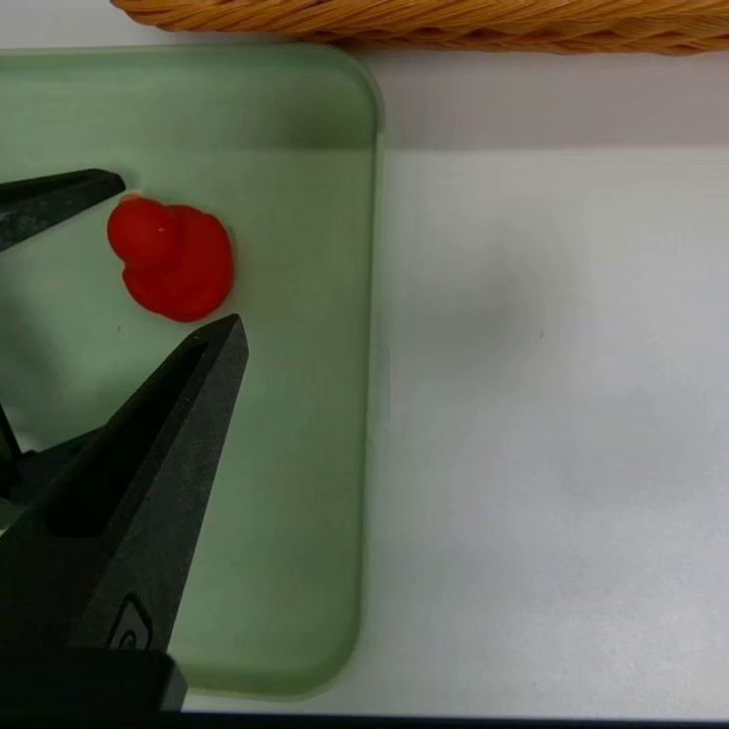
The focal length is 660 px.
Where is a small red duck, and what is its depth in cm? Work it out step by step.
Position in the image: (170, 241)
Edge pixels: (157, 313), (180, 205)
Apparent size = √((180 − 157)² + (313 − 205)²) = 110 px
True size ≈ 4.4 cm
Depth = focal length × true size / apparent size = 660 × 4.4 / 110 = 26.4 cm
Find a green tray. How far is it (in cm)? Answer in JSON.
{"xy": [233, 128], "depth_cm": 28.8}
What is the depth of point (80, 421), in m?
0.285
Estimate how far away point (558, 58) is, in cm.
28.0
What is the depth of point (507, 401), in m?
0.271
